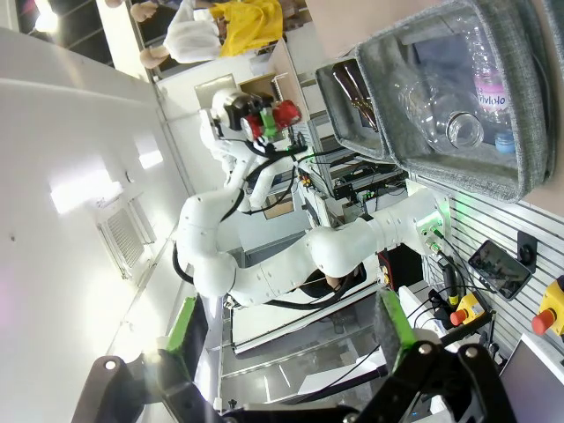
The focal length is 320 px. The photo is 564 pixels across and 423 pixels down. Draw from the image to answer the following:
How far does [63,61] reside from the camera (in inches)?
89.30

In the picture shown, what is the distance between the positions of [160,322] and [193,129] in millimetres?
3730

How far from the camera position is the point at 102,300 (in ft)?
6.782

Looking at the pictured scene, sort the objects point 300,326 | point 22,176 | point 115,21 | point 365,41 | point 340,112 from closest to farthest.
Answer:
1. point 365,41
2. point 340,112
3. point 22,176
4. point 300,326
5. point 115,21

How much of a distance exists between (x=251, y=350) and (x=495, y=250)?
3.516m

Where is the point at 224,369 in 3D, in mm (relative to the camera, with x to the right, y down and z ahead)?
(-703, 1826, 3490)

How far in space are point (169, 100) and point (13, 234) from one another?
14.971 ft

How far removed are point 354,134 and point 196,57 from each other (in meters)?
1.808

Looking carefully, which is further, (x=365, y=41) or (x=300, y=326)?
(x=300, y=326)

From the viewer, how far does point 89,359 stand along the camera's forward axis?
5.456 ft

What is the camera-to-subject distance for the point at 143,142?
13.089 feet

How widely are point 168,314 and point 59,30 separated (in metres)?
4.586

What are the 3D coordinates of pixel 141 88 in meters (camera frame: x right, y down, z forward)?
(-2.267, -2.080, 4.468)

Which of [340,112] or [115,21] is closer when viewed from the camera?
[340,112]

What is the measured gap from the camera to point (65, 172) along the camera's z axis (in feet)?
6.788

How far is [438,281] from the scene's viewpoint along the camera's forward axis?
94.2 cm

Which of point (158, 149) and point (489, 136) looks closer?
point (489, 136)

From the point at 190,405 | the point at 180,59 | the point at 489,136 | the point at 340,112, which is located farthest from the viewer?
the point at 180,59

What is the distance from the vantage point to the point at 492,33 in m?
0.201

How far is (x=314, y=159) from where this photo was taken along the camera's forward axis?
7.195 ft

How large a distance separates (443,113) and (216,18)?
222.5cm

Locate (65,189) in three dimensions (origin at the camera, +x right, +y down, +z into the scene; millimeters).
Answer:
(-1648, -214, 2016)

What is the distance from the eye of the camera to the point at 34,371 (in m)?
1.169
